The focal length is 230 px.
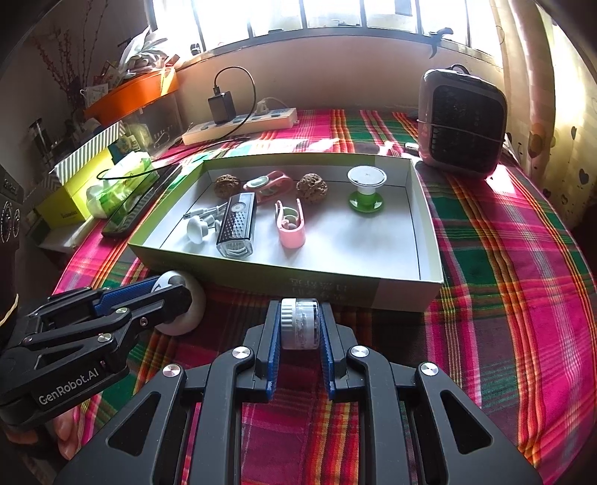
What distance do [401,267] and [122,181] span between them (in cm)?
41.1

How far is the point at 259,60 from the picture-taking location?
415mm

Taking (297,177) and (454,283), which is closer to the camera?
(454,283)

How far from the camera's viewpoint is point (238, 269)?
0.139m

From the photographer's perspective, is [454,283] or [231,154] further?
[231,154]

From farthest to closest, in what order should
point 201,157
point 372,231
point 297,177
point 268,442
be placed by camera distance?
1. point 201,157
2. point 297,177
3. point 372,231
4. point 268,442

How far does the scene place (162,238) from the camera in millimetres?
205

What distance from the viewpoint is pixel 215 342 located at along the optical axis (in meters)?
0.138

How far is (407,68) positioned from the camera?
1.192 feet

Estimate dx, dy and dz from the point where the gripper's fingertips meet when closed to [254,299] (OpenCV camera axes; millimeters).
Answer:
(-31, -2, 28)

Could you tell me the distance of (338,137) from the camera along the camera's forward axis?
0.332 metres

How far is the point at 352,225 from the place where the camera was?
0.627ft

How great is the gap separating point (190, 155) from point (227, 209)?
0.274 metres

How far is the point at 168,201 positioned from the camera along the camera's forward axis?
20.8 centimetres

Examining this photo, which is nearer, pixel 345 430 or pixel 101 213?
pixel 345 430

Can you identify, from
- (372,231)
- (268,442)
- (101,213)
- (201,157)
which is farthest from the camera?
(201,157)

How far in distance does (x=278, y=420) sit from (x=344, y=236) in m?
0.142

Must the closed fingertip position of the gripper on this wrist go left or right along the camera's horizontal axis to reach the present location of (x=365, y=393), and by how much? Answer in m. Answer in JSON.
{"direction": "right", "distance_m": 0.020}

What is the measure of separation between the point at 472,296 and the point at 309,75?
0.552 m

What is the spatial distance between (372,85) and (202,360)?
0.596 meters

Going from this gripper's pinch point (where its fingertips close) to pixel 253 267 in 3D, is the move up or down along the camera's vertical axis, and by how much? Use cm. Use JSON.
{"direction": "up", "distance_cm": 2.6}

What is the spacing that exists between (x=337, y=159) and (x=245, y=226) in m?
0.117

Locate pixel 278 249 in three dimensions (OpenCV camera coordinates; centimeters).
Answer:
(-1.4, -0.1, 18.4)

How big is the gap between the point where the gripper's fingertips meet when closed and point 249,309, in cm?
4.1

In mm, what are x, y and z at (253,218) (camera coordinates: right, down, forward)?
(-36, -27, 188)

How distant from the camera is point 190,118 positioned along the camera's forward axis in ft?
1.783

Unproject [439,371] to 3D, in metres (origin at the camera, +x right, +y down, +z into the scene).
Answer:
(0.050, 0.043, 0.061)
